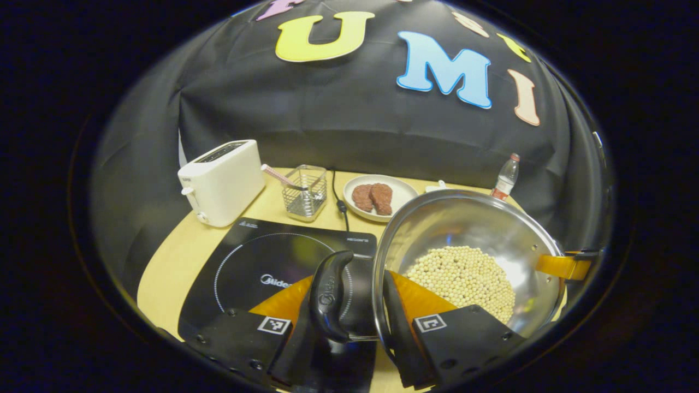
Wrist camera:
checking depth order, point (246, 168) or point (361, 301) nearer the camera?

point (361, 301)

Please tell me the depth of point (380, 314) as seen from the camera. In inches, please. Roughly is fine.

3

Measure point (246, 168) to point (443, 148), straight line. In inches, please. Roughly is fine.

25

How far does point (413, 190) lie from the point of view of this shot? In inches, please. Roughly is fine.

20

